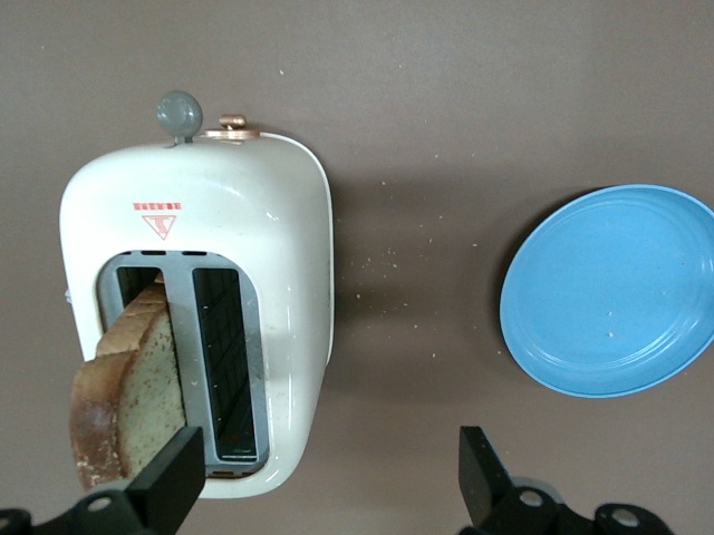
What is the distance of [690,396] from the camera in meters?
0.43

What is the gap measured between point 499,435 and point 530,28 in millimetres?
377

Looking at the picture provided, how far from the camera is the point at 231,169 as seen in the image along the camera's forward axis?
21.6 cm

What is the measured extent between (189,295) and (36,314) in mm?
291

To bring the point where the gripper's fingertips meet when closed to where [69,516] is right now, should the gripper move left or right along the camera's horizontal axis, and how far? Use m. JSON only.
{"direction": "left", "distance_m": 0.058}

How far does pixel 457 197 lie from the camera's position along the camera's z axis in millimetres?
369

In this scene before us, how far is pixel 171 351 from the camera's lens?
0.800 ft

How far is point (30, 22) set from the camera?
33.4 centimetres

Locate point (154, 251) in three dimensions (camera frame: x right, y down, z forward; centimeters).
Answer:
(-10.8, -1.1, 22.6)

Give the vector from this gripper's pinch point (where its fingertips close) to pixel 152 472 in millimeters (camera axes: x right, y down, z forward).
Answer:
(-48, -6, -44)

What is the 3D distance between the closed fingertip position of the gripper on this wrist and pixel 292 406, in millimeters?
97

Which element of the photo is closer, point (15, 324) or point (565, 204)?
point (565, 204)

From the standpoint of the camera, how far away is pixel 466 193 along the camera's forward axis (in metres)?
0.37

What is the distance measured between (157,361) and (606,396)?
1.269 ft

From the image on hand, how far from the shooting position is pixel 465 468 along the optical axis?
0.461ft

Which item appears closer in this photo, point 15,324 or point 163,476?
point 163,476

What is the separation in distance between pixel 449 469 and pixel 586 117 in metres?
0.37

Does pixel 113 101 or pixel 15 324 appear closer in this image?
pixel 113 101

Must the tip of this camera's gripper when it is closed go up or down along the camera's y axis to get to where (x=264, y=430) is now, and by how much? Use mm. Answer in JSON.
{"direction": "down", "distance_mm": 34}

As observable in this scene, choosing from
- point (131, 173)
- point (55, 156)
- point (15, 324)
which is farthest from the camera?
point (15, 324)

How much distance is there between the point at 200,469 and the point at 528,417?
37.9 centimetres

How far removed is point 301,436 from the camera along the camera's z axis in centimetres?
27.2

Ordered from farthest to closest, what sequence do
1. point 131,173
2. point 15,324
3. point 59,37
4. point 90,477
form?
point 15,324 → point 59,37 → point 131,173 → point 90,477

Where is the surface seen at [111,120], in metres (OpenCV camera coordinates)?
(-0.207, -0.126, 0.356)

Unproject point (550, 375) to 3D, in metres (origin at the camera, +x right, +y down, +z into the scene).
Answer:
(0.179, 0.097, 0.406)

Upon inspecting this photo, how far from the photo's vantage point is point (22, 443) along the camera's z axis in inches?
18.63

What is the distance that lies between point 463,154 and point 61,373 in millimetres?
450
